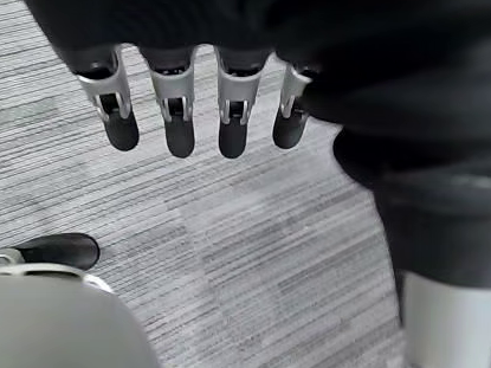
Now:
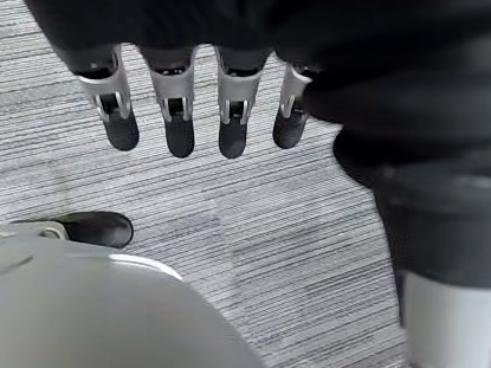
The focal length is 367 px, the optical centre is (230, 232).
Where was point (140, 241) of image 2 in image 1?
[107, 259]
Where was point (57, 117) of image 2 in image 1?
[7, 144]
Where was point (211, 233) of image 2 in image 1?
[178, 242]
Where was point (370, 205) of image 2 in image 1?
[331, 197]
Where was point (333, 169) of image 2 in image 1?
[290, 167]
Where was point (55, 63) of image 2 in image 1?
out of view
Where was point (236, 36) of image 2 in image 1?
on the gripper
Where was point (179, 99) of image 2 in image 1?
on the gripper
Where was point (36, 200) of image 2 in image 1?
out of view
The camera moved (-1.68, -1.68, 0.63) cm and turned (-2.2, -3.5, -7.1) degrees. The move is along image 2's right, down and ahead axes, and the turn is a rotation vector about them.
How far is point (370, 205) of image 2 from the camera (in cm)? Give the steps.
In image 1: (331, 197)
Lens distortion: small
Without the rotation = (331, 197) rotated by (2.2, 3.5, 7.1) degrees = (360, 196)
Parallax in x = 360 − 370 = -10 px
Pixels from centre = 360 − 230 = 130 px
Depth = (focal length × move right − pixels from centre × move ahead) ÷ parallax = (367 × (-1.68) − 130 × 0.63) ÷ (-10) = (-616.56 − 81.9) ÷ (-10) = -698.46 ÷ (-10) = 69.8 cm
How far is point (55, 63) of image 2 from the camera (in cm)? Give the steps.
In image 1: out of view, so can't triangulate
Depth ≈ 54.5 cm
